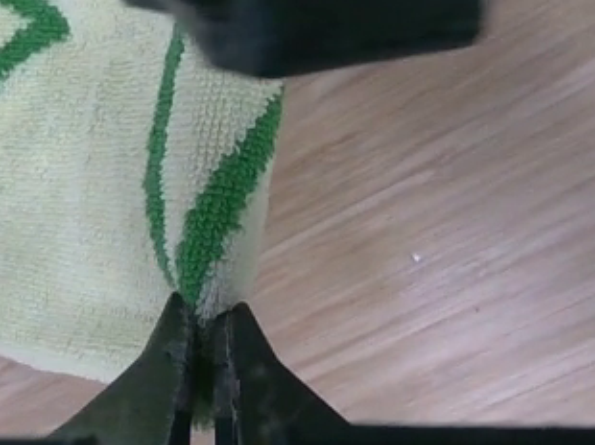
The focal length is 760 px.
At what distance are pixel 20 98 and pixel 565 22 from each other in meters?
0.138

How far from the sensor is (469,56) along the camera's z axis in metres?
0.192

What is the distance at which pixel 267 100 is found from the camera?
144 mm

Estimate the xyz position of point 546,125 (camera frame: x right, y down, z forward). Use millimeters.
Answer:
(62, -24, 194)

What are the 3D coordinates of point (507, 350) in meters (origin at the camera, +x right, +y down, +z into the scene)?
(0.056, 0.034, 0.207)

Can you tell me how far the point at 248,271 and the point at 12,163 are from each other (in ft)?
0.290

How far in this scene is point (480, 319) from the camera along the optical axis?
206mm

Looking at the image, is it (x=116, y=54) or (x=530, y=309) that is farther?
(x=530, y=309)

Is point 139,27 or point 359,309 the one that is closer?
point 139,27

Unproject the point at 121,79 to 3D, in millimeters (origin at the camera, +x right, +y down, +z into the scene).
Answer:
(-44, -35, 184)

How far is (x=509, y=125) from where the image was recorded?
19.5cm

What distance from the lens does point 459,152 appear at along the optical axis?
197mm

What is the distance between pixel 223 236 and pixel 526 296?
100mm

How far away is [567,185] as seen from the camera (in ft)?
0.646

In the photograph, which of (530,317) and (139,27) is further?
(530,317)

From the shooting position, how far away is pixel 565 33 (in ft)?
0.622

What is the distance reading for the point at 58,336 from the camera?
0.202 metres

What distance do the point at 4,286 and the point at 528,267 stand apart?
141mm

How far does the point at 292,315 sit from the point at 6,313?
8.0 cm

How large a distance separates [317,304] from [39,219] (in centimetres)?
7.9

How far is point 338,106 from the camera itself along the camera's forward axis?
0.197 metres
